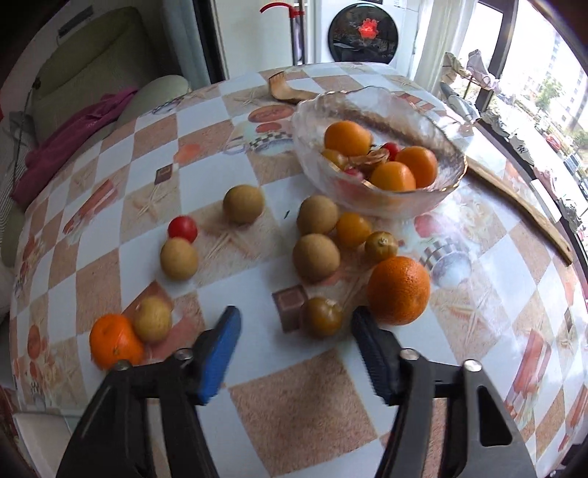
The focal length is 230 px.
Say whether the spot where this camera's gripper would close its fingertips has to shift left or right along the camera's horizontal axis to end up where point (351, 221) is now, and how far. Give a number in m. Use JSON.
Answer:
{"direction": "right", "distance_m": 0.034}

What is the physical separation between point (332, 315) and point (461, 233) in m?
0.130

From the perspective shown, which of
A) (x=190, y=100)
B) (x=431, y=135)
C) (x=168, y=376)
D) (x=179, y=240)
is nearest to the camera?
(x=168, y=376)

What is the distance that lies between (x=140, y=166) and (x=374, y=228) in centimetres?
24.4

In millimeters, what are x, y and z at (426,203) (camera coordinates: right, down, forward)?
(80, -29, 120)

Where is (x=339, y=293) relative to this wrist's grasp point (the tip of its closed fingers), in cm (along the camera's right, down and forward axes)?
(2.6, -1.0, 0.1)

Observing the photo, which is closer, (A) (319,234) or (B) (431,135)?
(A) (319,234)

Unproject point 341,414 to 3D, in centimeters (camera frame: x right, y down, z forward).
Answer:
(2.5, 8.9, 9.9)

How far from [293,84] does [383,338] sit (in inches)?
12.60

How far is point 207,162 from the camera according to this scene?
0.188 meters

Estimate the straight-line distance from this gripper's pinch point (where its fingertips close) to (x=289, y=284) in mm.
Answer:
16

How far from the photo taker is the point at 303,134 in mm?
137

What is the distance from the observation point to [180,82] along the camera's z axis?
1.449 feet

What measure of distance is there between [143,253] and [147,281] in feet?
0.081

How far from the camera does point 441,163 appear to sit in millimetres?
144

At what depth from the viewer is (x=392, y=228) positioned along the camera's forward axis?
0.151m

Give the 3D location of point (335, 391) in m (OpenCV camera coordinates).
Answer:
(0.022, 0.076, 0.105)

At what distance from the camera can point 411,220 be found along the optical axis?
6.04 inches

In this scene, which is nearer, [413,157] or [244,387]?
[244,387]

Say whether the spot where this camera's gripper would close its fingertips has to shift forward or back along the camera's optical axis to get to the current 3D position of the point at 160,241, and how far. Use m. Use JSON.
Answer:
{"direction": "forward", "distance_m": 0.021}

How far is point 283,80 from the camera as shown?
23.4 centimetres

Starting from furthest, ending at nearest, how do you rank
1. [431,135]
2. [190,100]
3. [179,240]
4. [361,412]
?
[190,100], [431,135], [179,240], [361,412]

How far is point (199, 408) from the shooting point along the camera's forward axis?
0.100 m

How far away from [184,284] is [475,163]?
0.964ft

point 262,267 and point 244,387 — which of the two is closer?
point 244,387

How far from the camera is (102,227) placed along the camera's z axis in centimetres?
16.1

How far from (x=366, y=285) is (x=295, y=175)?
10.2cm
